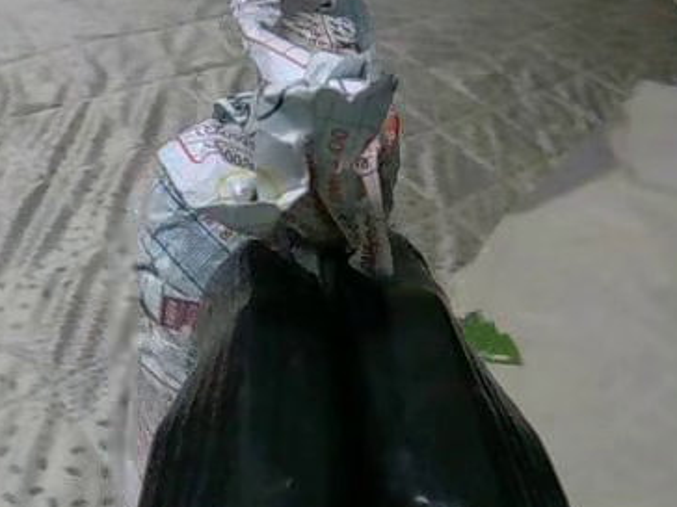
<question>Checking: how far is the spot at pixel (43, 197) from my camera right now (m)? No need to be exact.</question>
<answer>0.59 meters or so.</answer>
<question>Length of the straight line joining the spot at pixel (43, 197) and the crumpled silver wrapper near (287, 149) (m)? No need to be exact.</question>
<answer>Best guess: 0.57 meters.</answer>
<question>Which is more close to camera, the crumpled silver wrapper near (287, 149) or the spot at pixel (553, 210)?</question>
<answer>The crumpled silver wrapper near (287, 149), it seems.</answer>
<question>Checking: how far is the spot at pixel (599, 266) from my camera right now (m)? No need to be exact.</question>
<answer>It's roughly 0.45 meters from the lens.</answer>
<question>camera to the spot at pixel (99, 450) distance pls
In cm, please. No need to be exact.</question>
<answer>About 45 centimeters from the camera.</answer>
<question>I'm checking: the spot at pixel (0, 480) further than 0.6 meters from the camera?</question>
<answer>No.</answer>
